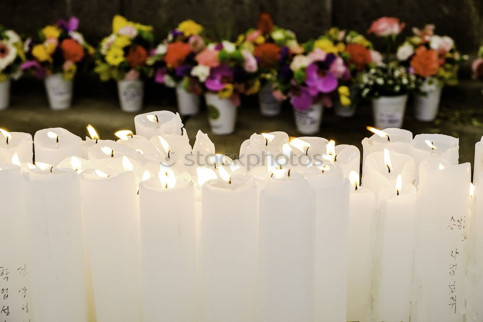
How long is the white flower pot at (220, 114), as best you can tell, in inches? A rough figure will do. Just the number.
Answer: 4
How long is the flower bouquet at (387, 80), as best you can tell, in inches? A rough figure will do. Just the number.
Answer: 10
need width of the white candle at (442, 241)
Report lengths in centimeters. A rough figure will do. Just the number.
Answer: 6
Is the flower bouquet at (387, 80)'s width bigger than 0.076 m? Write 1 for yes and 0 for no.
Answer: 1
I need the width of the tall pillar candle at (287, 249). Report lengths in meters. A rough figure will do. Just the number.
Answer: 0.06
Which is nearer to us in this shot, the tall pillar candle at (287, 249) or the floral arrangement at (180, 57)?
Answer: tall pillar candle
